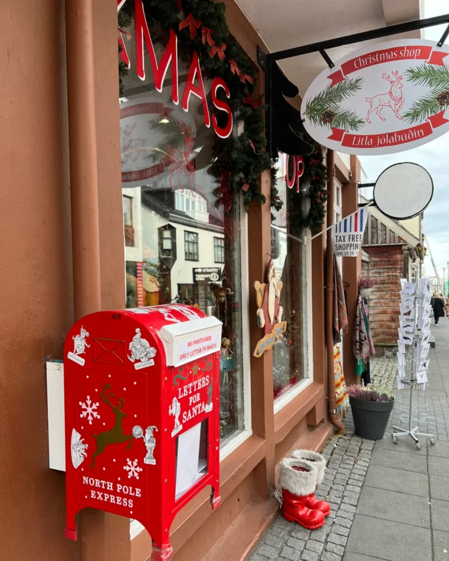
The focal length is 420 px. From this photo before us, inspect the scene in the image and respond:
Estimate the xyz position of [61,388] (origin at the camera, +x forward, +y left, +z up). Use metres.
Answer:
(1.45, 0.56, -0.38)

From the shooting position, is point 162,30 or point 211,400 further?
point 162,30

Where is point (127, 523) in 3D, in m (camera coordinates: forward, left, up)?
(1.72, 0.40, -1.00)

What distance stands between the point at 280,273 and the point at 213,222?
1.53 m

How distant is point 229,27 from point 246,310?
207cm

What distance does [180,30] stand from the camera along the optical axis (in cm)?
227

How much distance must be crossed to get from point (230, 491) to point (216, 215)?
6.41 ft

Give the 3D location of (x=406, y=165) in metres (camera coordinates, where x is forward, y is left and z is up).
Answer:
(5.03, -2.19, 1.39)

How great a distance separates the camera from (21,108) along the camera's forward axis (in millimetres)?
1363

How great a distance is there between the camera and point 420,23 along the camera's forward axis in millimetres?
2830

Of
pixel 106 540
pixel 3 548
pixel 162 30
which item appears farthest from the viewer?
pixel 162 30

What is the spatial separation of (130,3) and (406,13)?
1977 mm

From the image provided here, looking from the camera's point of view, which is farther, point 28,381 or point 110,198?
point 110,198

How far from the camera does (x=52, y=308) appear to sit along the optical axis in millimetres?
1470

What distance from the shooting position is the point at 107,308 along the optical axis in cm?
166

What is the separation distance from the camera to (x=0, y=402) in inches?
51.4

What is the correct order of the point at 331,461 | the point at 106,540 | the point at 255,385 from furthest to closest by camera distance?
the point at 331,461 → the point at 255,385 → the point at 106,540

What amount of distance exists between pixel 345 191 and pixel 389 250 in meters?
5.28

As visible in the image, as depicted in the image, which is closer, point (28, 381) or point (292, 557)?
point (28, 381)

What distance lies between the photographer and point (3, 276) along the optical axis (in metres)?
1.30

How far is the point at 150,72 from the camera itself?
2.41 m

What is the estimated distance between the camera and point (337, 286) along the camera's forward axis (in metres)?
5.49

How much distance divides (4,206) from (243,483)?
2.79 m
